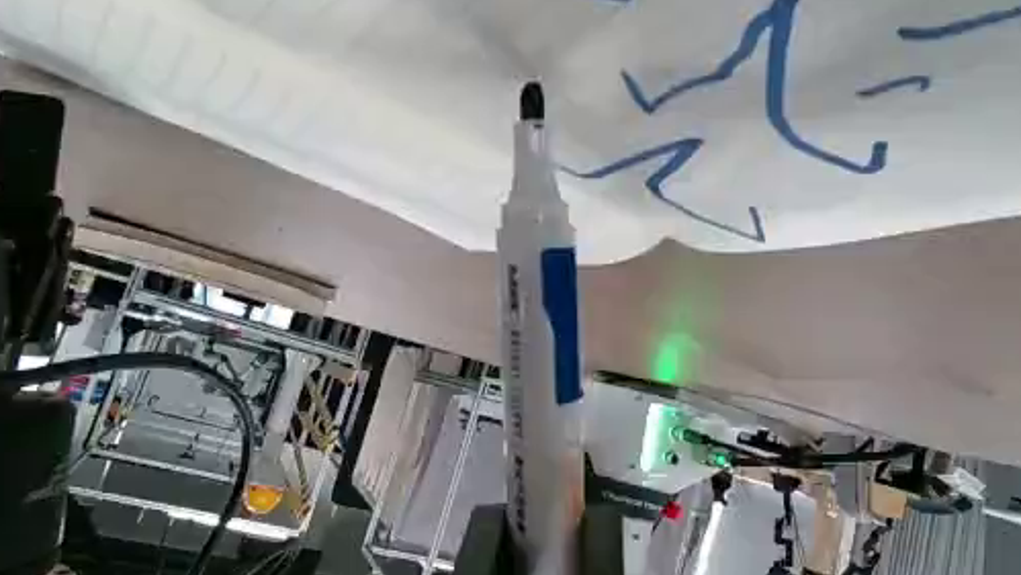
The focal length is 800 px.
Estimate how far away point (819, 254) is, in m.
0.254
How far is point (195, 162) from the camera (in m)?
0.394
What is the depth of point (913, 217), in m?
0.176
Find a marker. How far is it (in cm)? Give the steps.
Position in the image: (537, 236)
Edge pixels: (507, 415), (578, 413)
Size in pixels = √((578 − 507)² + (415 − 413)²) = 71 px
True size ≈ 1.2 cm
Depth = focal length × true size / size in pixels = 800 × 1.2 / 71 = 13.5 cm
